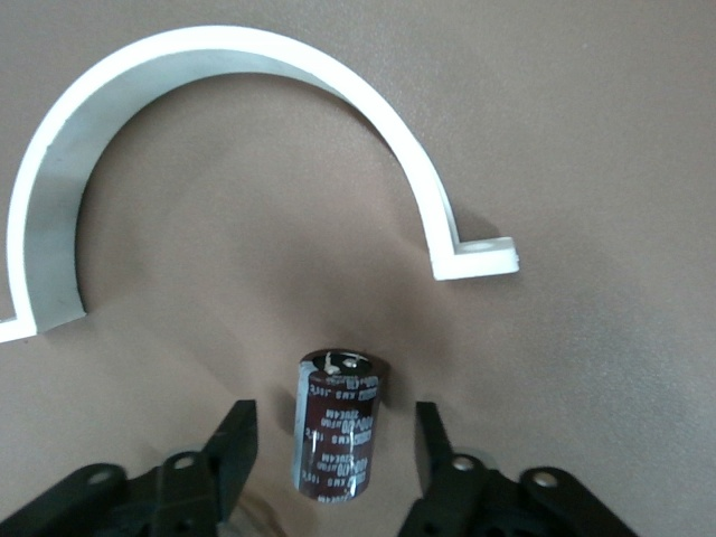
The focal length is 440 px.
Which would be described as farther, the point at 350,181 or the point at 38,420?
the point at 38,420

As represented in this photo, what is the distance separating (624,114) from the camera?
0.464ft

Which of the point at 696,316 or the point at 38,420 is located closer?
the point at 696,316

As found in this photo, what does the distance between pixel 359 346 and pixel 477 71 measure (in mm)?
107

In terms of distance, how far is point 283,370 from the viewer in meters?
0.175

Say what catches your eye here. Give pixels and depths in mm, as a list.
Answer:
- white curved clamp (225, 68): 153 mm
- upright electrolytic capacitor (340, 422): 143 mm

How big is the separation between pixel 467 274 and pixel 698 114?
0.300 ft

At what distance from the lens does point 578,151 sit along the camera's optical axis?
14.5cm

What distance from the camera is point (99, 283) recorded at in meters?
0.181

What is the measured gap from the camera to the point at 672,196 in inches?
5.64

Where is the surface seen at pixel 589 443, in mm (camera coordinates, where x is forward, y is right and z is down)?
(161, 85, 64)

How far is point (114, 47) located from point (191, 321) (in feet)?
0.359

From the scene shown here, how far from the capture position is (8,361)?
0.195m

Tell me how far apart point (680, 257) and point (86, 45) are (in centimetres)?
23.0

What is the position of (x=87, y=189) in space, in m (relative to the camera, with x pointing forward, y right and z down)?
(0.175, -0.112, -0.034)

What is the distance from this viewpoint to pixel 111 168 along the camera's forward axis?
0.564 ft

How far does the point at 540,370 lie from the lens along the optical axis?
160 mm

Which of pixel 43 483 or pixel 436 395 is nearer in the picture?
pixel 436 395
